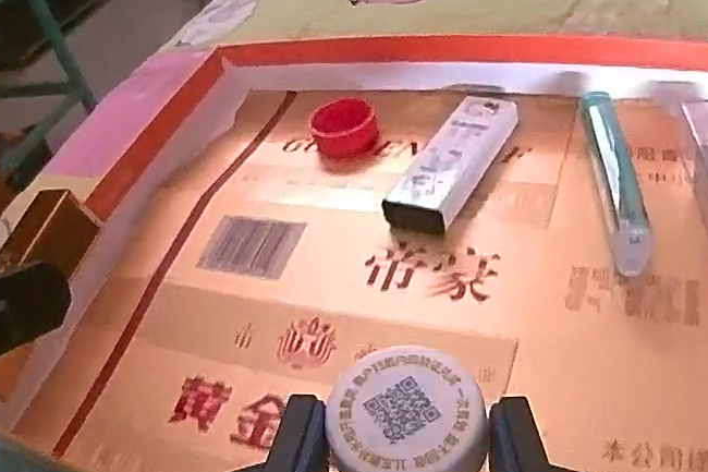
Cropping away the upper part of the picture bit by bit, which of the red cap seen at x=345, y=128 or the white cap seen at x=407, y=438 is the last to remain?
the white cap
Does the white cap seen at x=407, y=438 miss out on being the more distant of it and the red cap seen at x=345, y=128 from the lens?
yes
